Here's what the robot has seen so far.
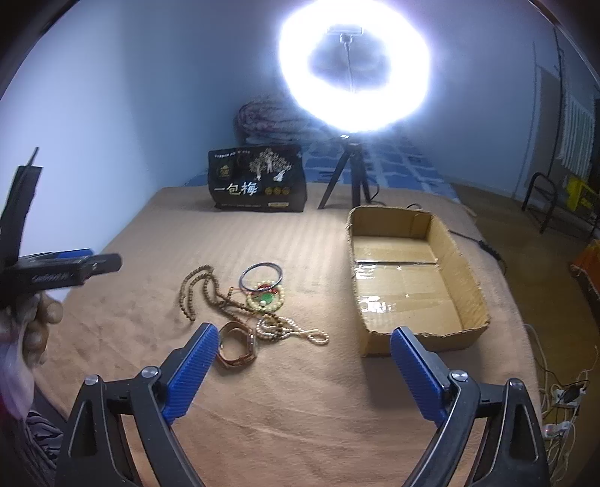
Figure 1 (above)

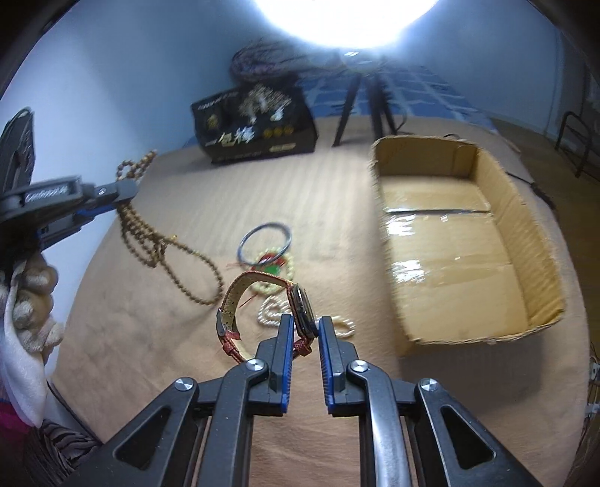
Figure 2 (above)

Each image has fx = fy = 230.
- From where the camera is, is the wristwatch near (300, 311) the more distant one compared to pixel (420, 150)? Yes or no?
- no
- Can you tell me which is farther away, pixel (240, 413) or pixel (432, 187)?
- pixel (432, 187)
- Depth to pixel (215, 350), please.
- 225 millimeters
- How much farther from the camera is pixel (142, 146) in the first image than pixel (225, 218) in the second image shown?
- 224 millimeters
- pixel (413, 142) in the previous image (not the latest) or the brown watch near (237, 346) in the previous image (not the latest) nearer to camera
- the brown watch near (237, 346) in the previous image (not the latest)
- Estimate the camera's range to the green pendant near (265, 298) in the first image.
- 339 millimeters
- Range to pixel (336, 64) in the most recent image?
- 754 millimeters
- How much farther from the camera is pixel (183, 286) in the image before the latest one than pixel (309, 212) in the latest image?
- 57 millimeters
